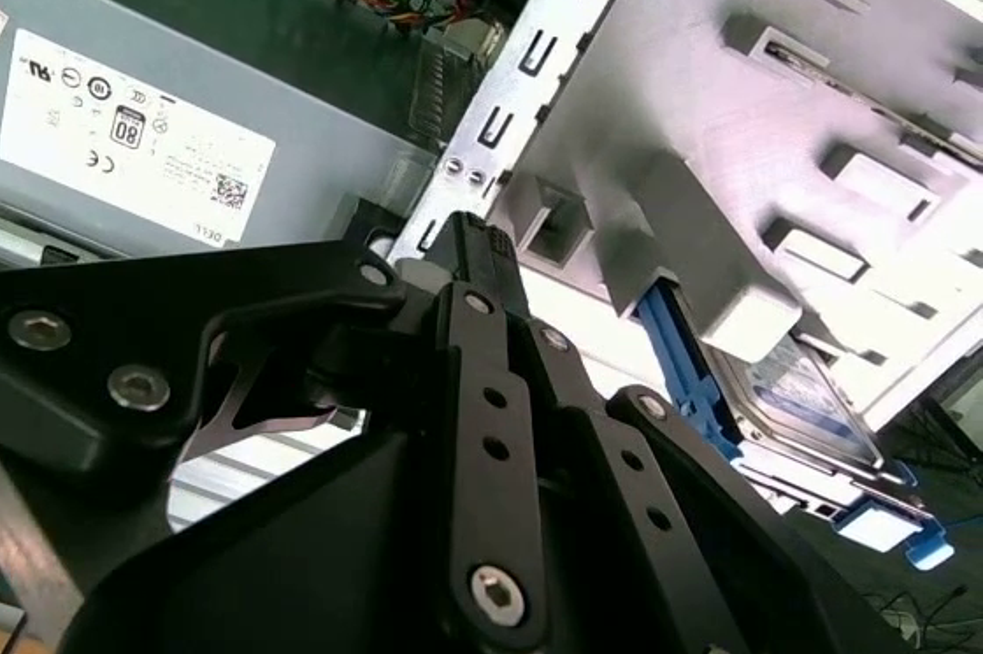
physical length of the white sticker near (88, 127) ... 7.7 cm
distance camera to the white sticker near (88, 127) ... 20.6 cm
